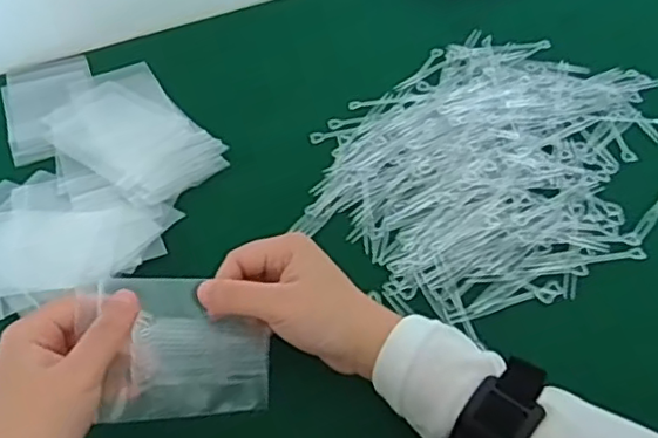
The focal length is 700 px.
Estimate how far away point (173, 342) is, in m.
0.41
